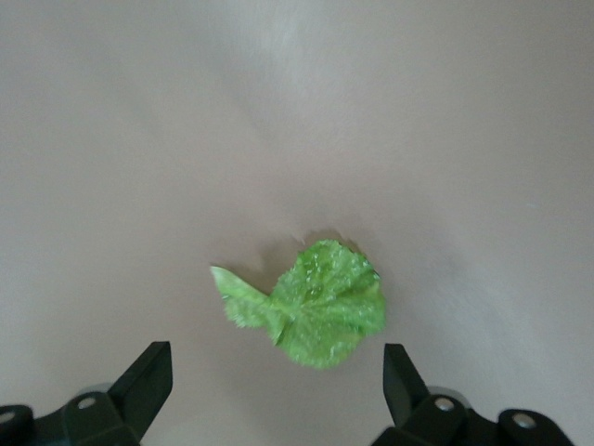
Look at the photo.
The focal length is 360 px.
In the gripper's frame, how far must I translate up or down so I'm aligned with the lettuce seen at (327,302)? It's 2.4 cm down.
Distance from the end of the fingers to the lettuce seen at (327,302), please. My estimate: 17.9 cm.
